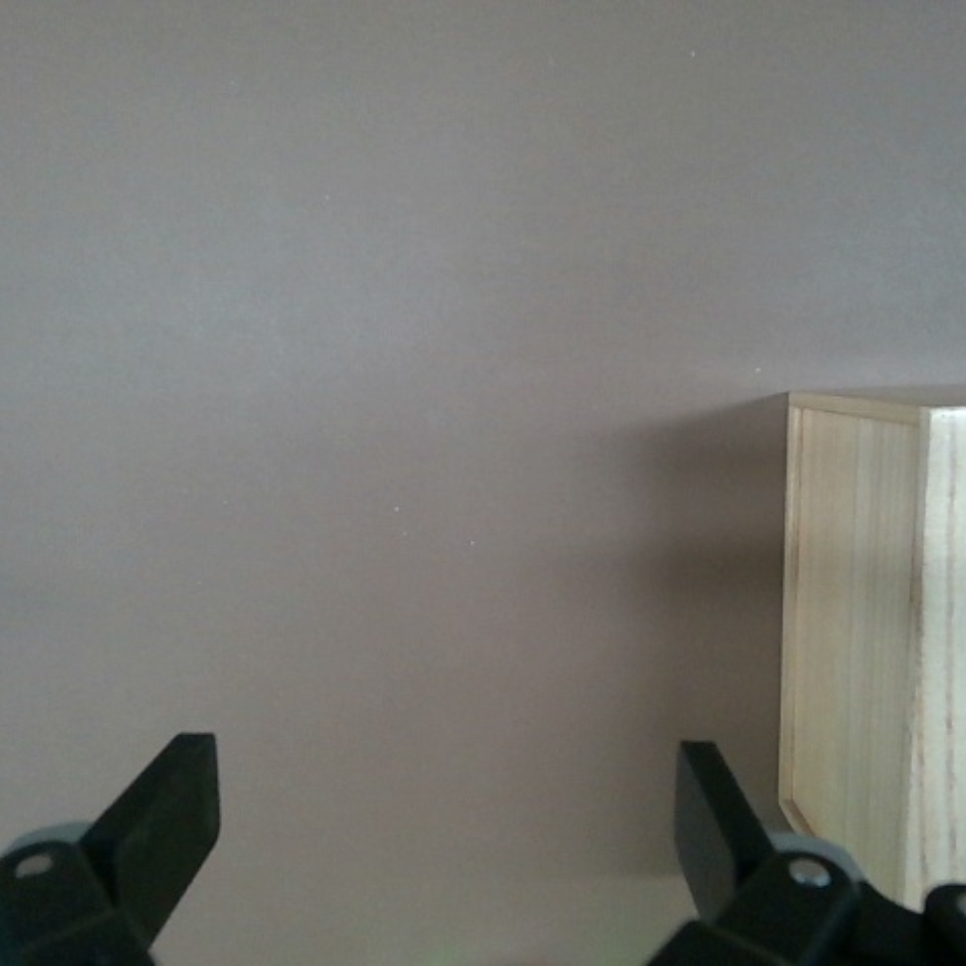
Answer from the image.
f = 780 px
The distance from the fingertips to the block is 35.1 cm.
